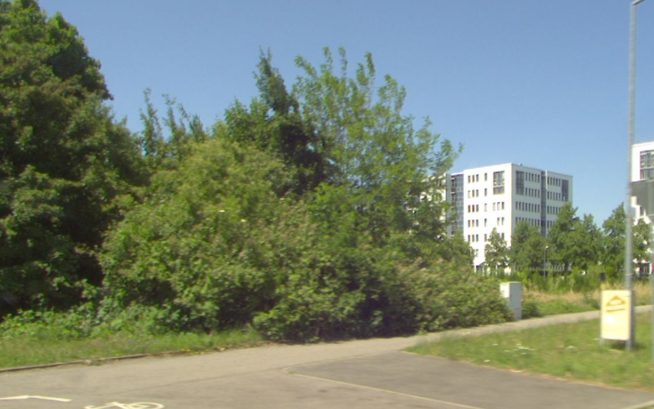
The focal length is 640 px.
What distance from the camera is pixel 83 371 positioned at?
407 inches

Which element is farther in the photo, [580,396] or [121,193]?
[121,193]

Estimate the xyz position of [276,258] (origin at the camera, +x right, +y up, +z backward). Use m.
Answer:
(-1.12, -1.17, -14.75)

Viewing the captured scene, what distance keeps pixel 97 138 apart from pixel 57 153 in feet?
3.52

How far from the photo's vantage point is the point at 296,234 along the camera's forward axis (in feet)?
51.9

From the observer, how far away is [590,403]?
7896mm

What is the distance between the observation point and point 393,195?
64.2 feet

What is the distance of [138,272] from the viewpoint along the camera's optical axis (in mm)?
14472

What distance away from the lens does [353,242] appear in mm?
15912

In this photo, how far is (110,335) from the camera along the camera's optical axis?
46.9 ft

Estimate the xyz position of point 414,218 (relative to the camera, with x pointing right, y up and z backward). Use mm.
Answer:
(2773, -418, -20325)

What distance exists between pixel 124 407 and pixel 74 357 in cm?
385

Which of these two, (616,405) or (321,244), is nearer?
(616,405)

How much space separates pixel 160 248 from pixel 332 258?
3835mm

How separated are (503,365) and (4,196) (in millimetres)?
12557

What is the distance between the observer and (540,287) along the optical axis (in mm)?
53179

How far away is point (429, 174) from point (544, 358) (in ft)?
30.8

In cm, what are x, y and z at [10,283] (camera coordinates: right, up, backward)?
(-753, -187, -1626)

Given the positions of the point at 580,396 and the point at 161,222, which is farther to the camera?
the point at 161,222

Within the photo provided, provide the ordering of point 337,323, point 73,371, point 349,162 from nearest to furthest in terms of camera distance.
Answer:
point 73,371 < point 337,323 < point 349,162

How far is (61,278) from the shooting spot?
53.8 ft

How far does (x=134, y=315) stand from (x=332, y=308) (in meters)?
4.69

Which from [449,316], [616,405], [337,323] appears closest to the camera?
[616,405]
